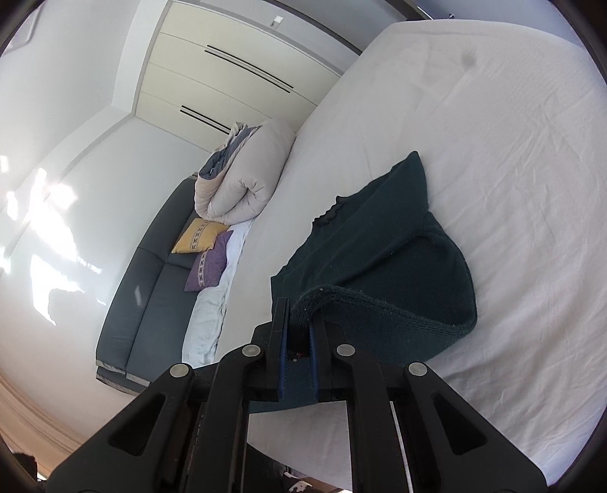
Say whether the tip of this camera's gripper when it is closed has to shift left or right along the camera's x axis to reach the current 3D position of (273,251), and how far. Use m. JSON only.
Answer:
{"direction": "left", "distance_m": 0.095}

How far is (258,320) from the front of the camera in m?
0.788

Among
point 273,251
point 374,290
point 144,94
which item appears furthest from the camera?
point 144,94

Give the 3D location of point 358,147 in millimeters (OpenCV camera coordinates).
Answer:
(195, -313, 680)

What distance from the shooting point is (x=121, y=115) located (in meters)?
2.180

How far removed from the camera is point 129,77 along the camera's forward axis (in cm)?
183.0

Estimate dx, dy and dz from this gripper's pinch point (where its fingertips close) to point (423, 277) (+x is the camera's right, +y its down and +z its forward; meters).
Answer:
(0.190, 0.011, 0.188)

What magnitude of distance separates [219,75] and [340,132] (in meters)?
2.138

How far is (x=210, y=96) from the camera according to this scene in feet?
7.377

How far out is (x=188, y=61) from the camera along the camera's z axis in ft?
6.053

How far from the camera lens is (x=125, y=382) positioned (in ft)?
4.027

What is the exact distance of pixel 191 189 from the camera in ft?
7.089

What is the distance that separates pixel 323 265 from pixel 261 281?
40.9cm

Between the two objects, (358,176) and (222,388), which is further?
(358,176)

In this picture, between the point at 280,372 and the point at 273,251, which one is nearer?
the point at 280,372

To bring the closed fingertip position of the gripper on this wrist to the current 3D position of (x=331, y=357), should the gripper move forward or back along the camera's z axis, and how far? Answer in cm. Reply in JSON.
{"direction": "back", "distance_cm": 5.2}

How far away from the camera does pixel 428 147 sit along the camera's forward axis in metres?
0.403

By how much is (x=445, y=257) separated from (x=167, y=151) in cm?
313.3

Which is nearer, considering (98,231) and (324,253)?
(324,253)

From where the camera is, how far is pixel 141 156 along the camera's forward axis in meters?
2.220

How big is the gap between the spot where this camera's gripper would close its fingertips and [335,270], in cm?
39.6

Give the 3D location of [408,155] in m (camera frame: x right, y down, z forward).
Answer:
(0.244, -0.198, 0.446)

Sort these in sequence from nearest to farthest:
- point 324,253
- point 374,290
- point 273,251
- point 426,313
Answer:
point 426,313 < point 374,290 < point 324,253 < point 273,251

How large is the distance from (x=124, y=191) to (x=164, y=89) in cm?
142.2

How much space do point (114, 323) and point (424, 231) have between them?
2.058 meters

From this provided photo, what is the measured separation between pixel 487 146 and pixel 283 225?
0.803 metres

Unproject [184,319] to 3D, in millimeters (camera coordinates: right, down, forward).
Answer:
(-884, 577, 1624)
